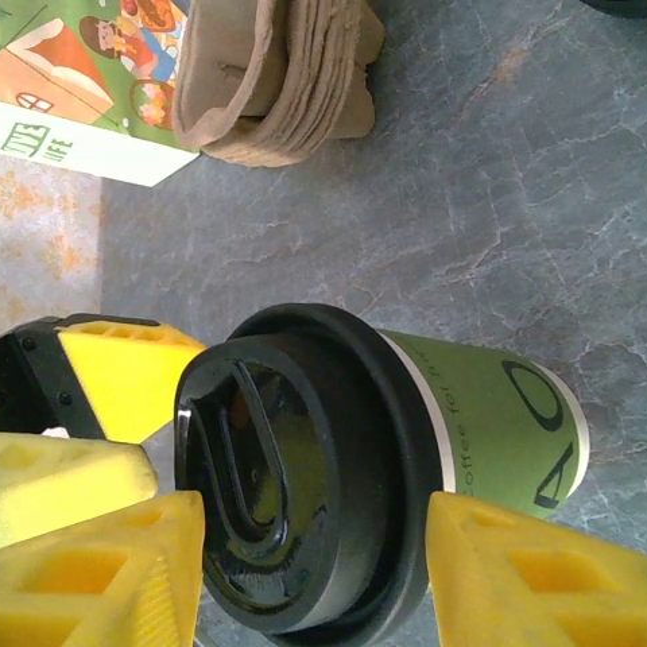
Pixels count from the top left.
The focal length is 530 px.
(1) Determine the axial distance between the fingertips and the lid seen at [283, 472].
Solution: ~26 mm
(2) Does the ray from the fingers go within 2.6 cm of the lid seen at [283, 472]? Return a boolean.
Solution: true
